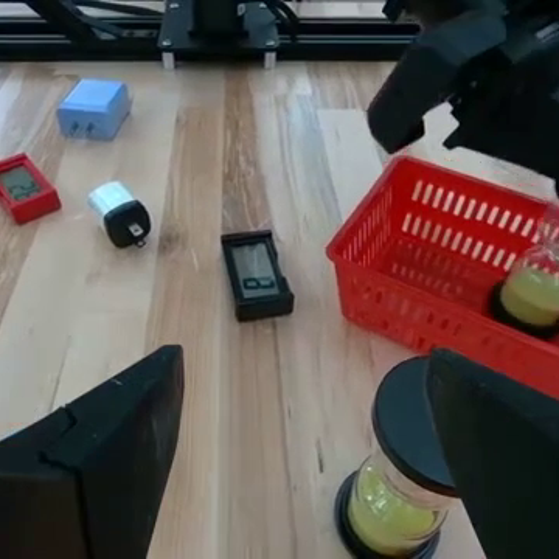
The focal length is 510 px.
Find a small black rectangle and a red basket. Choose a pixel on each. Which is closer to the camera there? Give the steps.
Small black rectangle: pixel (260, 286), depth ≈ 30.9 cm
Red basket: pixel (432, 239), depth ≈ 34.5 cm
Depths: 30.9 < 34.5
Closer to the camera: small black rectangle
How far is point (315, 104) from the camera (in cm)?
48.6
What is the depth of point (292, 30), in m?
0.547
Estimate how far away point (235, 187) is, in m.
0.395
